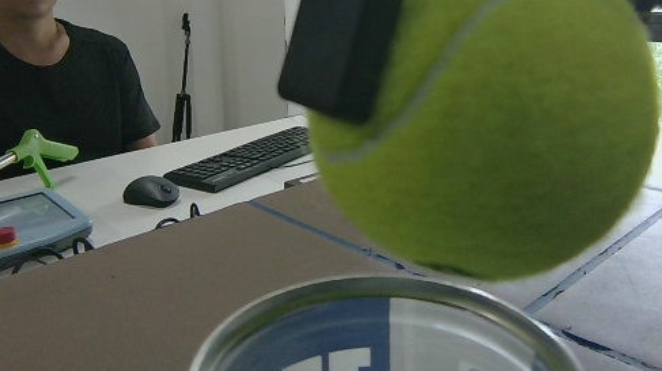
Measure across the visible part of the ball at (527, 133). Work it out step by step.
Real size: about 7.5 cm
Opposite edges: (392, 46), (630, 200)
Apparent size = sqrt((630 - 392)^2 + (200 - 46)^2) = 283 px
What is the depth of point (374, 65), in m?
0.152
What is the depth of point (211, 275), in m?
0.622
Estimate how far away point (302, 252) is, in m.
0.667
